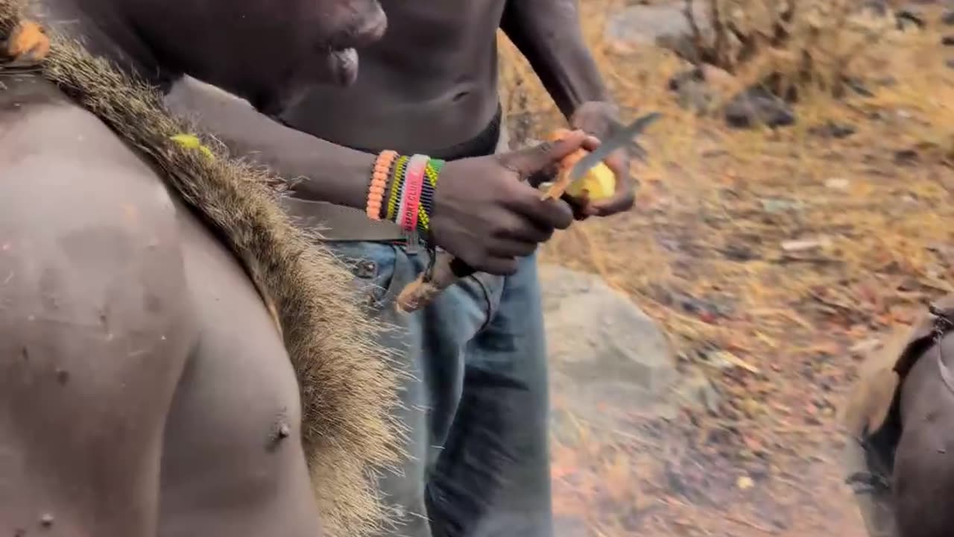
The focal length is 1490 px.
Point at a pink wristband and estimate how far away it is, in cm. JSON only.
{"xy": [412, 191], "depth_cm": 117.3}
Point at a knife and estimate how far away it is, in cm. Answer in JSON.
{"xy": [459, 268], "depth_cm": 117.8}
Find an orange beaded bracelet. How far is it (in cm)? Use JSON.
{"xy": [378, 183], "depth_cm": 117.7}
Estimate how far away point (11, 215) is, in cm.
77.3
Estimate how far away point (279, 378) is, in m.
0.89
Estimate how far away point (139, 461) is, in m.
0.80
